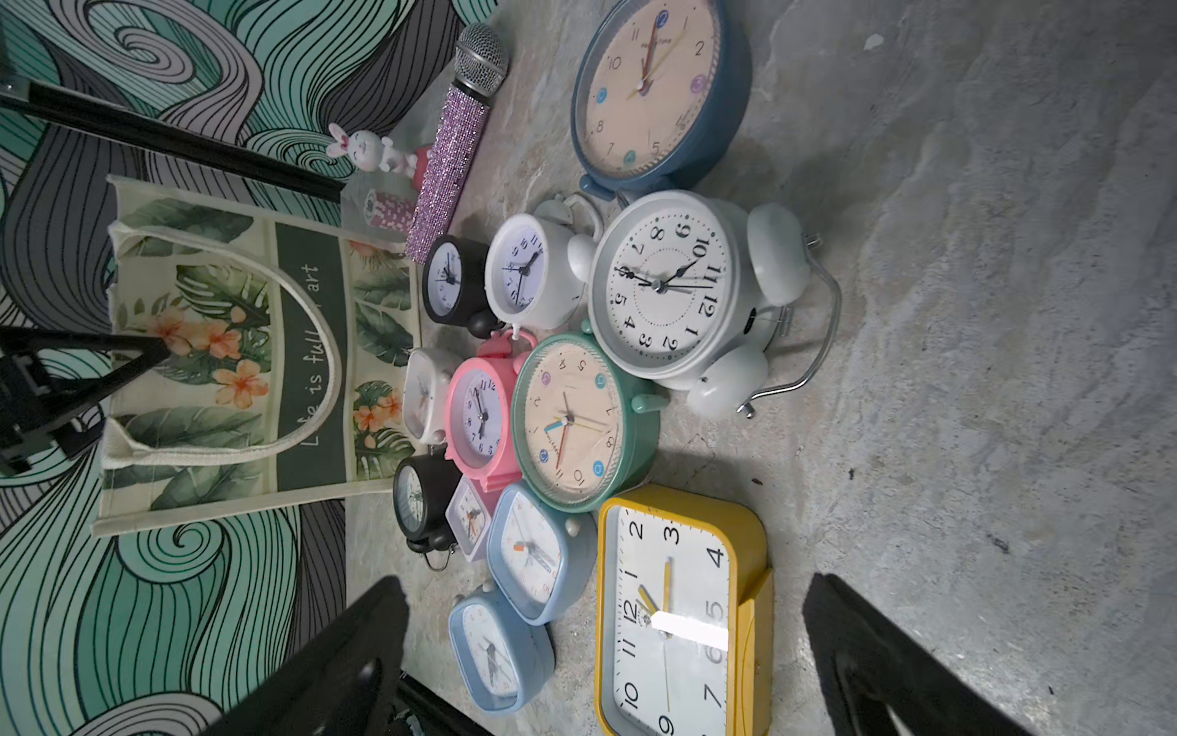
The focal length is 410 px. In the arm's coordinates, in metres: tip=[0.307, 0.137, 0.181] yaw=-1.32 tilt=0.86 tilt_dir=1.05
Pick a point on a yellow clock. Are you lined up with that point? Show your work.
Yellow clock: at (676, 611)
Going straight down, the gripper lands at: (807, 486)
Error right in the image ≈ -0.073 m
Error up in the image ≈ -0.078 m
Image right, in the arm's axes = (cos(yaw), sin(yaw)) = (cos(-1.32), sin(-1.32)) = (0.248, -0.969)
Image up, in the arm's axes = (-sin(yaw), cos(yaw)) = (0.969, 0.248)
Move = error right × image right + error up × image up = -0.073 × (0.248, -0.969) + (-0.078) × (0.969, 0.248) = (-0.094, 0.051) m
Target = tip + move = (0.307, 0.137) + (-0.094, 0.051) = (0.213, 0.188) m
Length of the move = √((-0.094)² + 0.051²) = 0.107 m
Lined up (within 0.02 m)? 0.107 ≥ 0.02, so no
